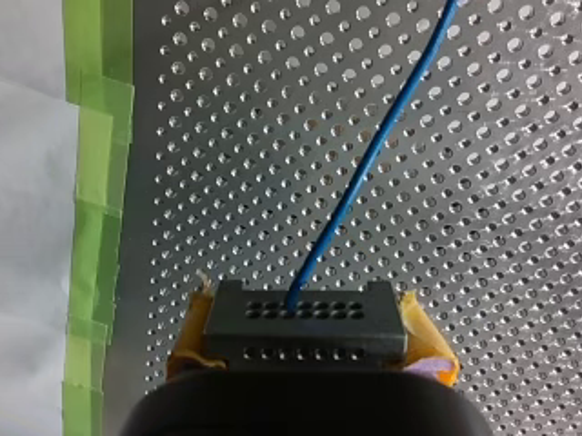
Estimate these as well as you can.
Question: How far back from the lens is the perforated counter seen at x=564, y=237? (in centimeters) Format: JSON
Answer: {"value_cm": 41.3}

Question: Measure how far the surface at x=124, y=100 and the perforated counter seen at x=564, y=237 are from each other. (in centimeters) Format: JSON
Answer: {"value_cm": 34.5}

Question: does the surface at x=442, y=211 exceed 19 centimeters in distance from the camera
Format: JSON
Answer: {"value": true}

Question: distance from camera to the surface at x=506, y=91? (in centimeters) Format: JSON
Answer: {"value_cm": 37.1}

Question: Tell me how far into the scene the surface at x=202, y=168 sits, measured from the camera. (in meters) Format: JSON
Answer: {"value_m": 0.427}

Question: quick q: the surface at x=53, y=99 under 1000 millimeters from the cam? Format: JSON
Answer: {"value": true}

